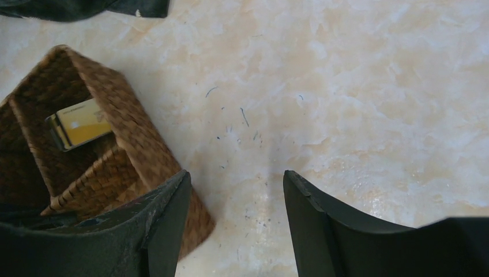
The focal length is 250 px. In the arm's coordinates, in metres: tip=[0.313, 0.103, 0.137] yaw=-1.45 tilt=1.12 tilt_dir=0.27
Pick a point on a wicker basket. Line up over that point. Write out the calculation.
Wicker basket: at (92, 177)
Spot straight below the gripper: (273, 184)
Offset right in the image: about -0.170 m
Offset up in the image: about 0.005 m
Image right, in the arm's axes = (cos(yaw), sin(yaw)) = (cos(-1.45), sin(-1.45)) = (0.121, -0.993)
Image up, in the arm's axes = (-sin(yaw), cos(yaw)) = (0.993, 0.121)
Move = offset right * image right + offset up * image up = -0.170 * (0.121, -0.993) + 0.005 * (0.993, 0.121) = (-0.016, 0.169) m
Target = tip + move = (0.313, 0.103) + (-0.016, 0.169) = (0.297, 0.272) m
Distance to move = sqrt((-0.016)^2 + 0.169^2) = 0.170 m
Lined up already (within 0.02 m)? 0.170 >= 0.02, so no
